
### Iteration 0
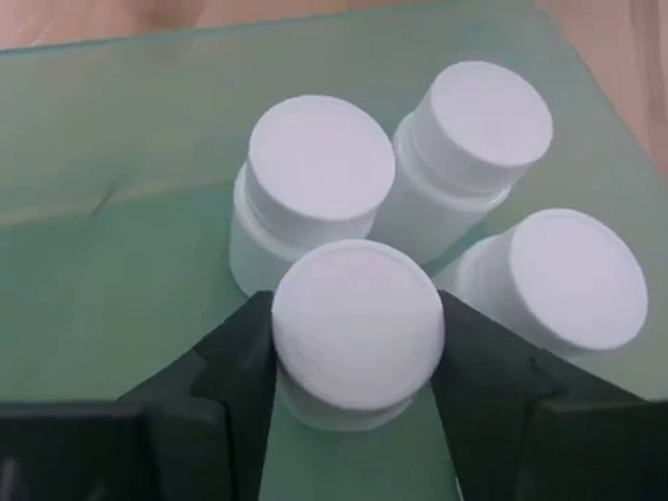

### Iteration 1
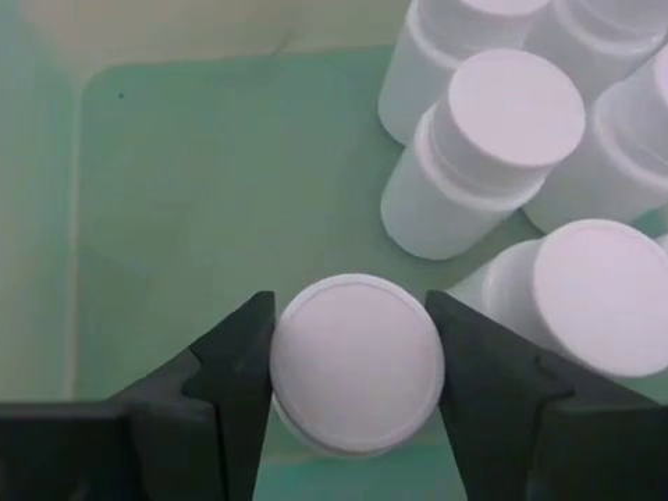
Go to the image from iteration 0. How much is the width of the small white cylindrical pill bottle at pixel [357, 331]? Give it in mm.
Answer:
35 millimetres
